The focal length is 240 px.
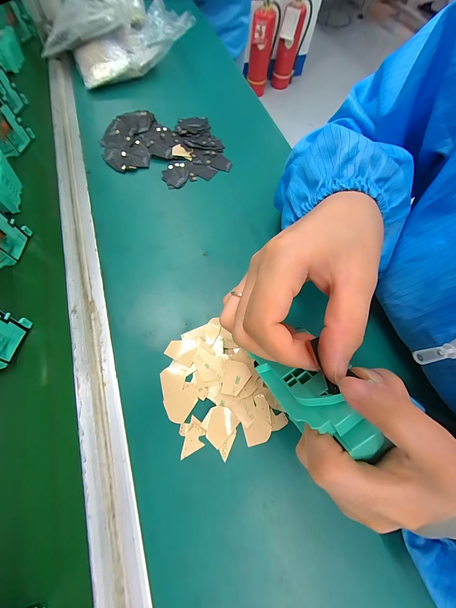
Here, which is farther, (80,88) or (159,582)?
(80,88)

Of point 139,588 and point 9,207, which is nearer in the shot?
point 139,588

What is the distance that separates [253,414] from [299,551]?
0.10m

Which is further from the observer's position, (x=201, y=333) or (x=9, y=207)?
(x=9, y=207)

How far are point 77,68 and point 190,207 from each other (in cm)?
35.6

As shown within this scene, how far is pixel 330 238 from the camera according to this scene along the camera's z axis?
124 millimetres

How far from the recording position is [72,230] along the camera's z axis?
11.05 inches

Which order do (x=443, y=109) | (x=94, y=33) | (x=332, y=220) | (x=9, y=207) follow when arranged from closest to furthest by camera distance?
(x=332, y=220) → (x=443, y=109) → (x=9, y=207) → (x=94, y=33)

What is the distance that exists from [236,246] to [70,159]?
27.2 centimetres

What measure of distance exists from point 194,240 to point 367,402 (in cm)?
24.0

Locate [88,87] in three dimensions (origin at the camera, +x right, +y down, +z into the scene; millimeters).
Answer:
(-232, -359, 368)

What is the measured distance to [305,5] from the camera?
137.9 cm

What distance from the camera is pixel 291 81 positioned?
5.662ft

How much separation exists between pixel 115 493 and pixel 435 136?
1.210 feet

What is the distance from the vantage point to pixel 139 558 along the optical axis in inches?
7.31

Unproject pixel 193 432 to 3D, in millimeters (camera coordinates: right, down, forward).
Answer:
(-31, 111, 217)

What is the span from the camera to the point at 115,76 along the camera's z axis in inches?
14.71

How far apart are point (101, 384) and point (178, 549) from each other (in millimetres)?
137

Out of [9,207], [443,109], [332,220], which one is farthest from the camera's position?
[9,207]

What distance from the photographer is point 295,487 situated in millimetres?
211

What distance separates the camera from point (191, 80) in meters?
0.42

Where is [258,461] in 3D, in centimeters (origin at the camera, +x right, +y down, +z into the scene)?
(2.4, 13.2, 21.5)

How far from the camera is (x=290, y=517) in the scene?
8.06 inches
